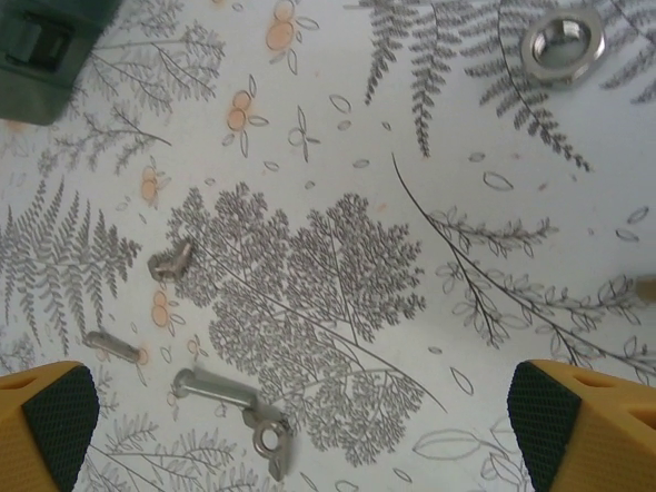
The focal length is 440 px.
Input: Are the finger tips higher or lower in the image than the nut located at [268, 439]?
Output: higher
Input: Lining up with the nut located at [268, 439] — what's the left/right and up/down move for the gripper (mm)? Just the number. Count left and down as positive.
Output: 13, 76
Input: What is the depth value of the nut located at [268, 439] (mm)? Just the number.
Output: 167
